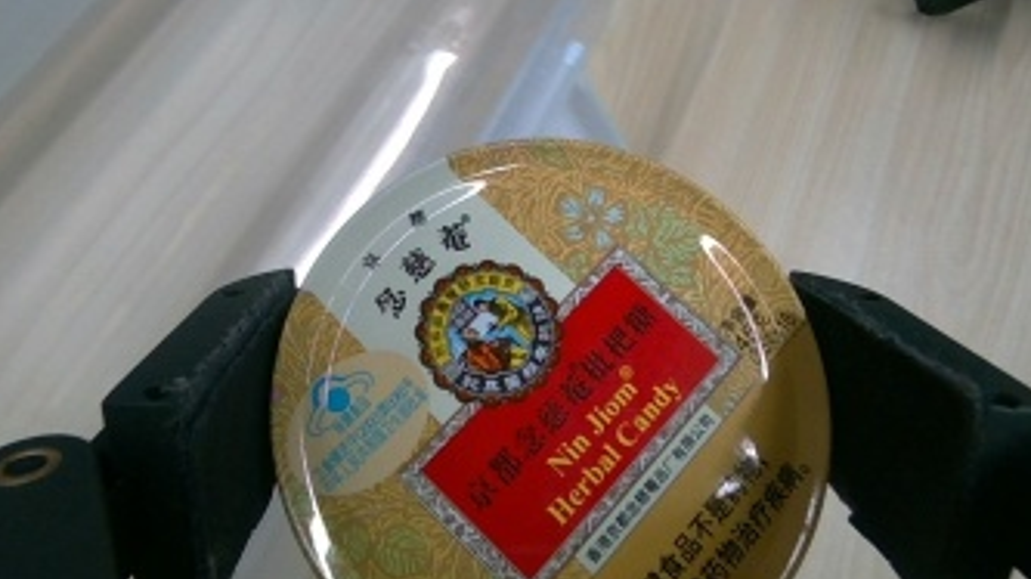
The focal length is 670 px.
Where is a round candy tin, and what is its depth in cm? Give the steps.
Location: (549, 388)
Edge pixels: (277, 390), (825, 390)
Size in pixels = 825 - 277 = 548 px
True size ≈ 6.6 cm
Distance = focal length · true size / size in pixels = 670 · 6.6 / 548 = 8.1 cm
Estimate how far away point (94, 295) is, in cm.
24.2
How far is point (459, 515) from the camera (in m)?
0.076
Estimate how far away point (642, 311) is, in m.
0.082
